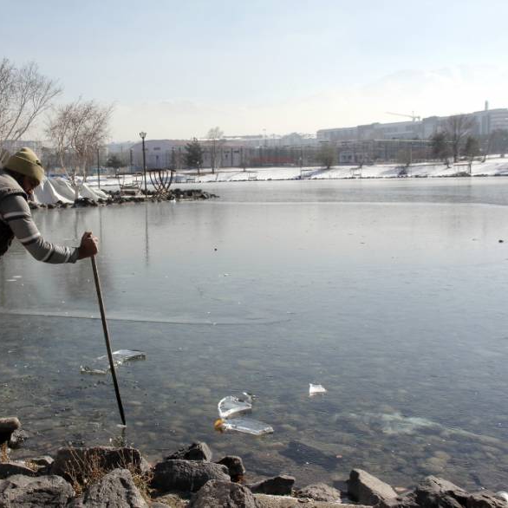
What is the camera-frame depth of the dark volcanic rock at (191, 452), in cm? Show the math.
Edges: (165, 457), (211, 459)
Actual span across the view ≈ 24.8 cm
Apparent span = √((211 − 165)² + (459 − 457)²) = 46 px
Focal length ≈ 680 px
Distance from the camera = focal length × actual span / apparent span = 680 × 24.8 / 46 = 366.6 cm
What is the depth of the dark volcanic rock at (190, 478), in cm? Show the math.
Edges: (151, 476), (229, 476)
Actual span across the view ≈ 38.0 cm
Apparent span = 229 − 151 = 78 px
Distance from the camera = focal length × actual span / apparent span = 680 × 38.0 / 78 = 331.3 cm
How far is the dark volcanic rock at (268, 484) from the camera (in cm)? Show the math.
Edges: (248, 485), (294, 485)
Actual span across the view ≈ 22.4 cm
Apparent span = 294 − 248 = 46 px
Distance from the camera = focal length × actual span / apparent span = 680 × 22.4 / 46 = 331.1 cm
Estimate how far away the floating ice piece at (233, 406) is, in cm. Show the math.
Edges: (217, 409), (253, 400)
Actual span across the view ≈ 24.7 cm
Apparent span = √((253 − 217)² + (409 − 400)²) = 37 px
Distance from the camera = focal length × actual span / apparent span = 680 × 24.7 / 37 = 453.9 cm
